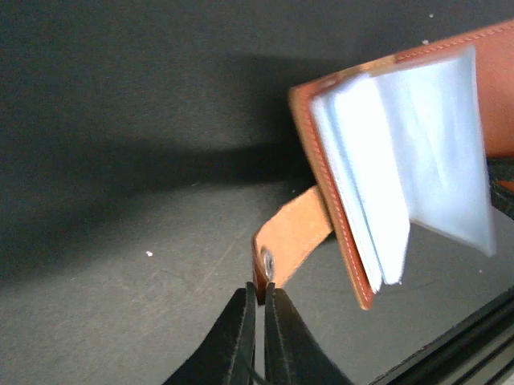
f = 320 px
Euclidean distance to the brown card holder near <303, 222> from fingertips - 0.044 meters
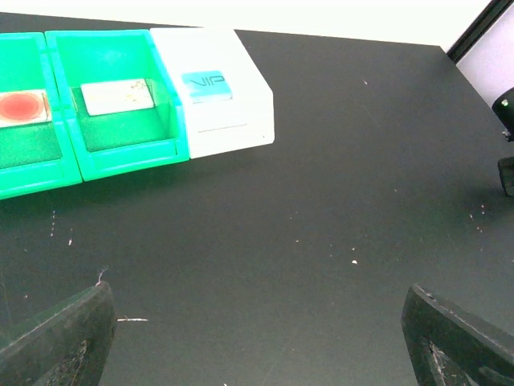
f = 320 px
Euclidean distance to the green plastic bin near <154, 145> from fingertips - 0.305 meters
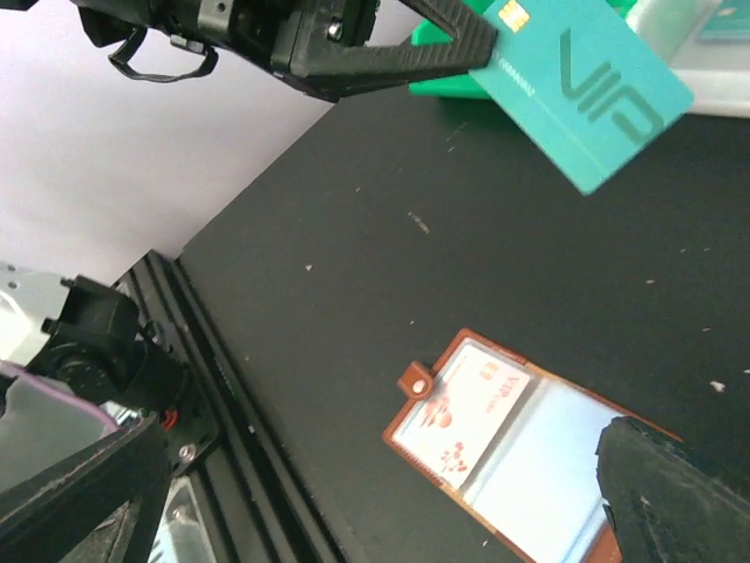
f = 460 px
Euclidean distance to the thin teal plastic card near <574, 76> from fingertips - 0.167 meters
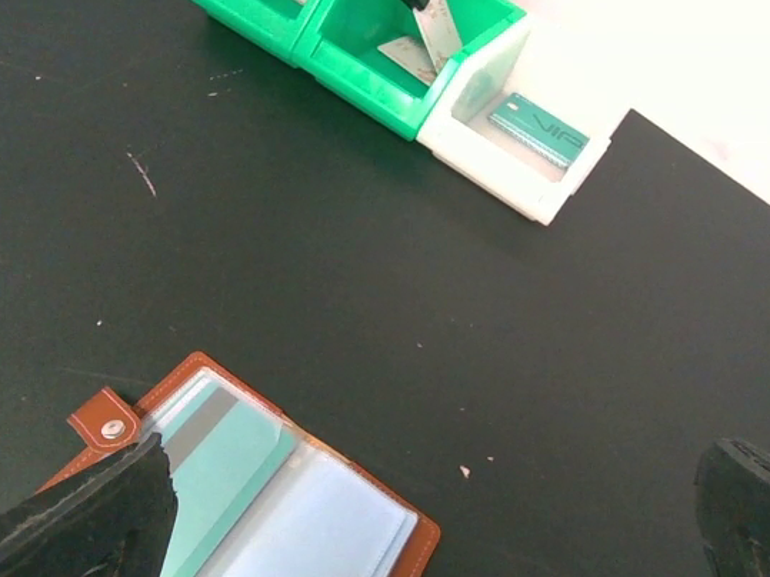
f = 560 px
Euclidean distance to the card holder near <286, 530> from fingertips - 0.189 meters
